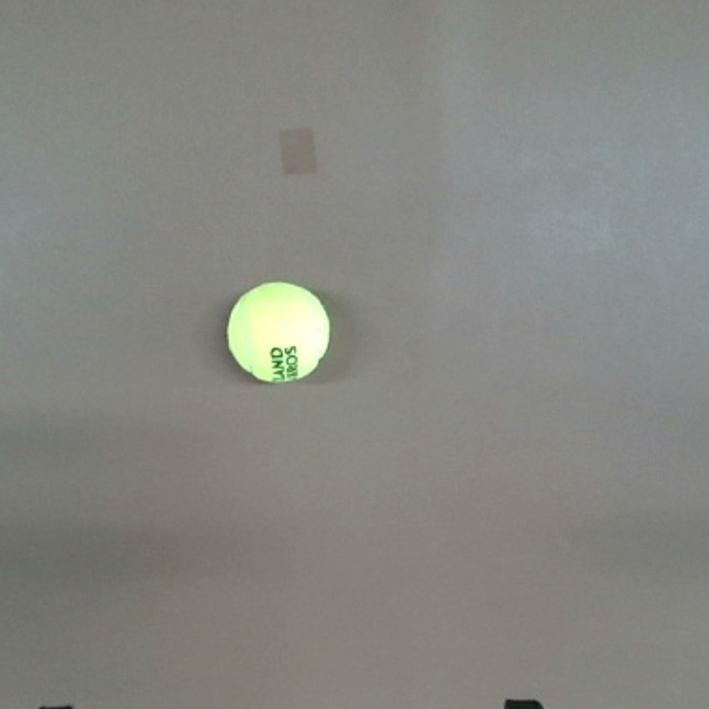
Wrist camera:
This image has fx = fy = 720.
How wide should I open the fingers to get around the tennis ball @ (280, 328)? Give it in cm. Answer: 6.7 centimetres
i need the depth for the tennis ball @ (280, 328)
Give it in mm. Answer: 466 millimetres
